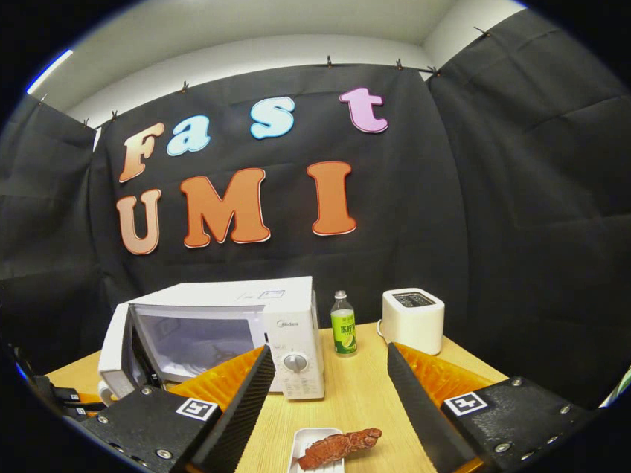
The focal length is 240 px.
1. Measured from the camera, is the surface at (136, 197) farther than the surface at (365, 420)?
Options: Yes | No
Yes
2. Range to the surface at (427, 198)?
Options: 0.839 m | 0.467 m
0.839 m
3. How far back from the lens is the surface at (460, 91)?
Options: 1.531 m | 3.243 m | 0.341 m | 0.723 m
0.723 m
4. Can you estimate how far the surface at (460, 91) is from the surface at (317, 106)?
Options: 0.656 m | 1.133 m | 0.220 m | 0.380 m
0.656 m
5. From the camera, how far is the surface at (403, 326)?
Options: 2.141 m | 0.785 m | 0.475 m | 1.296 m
0.475 m
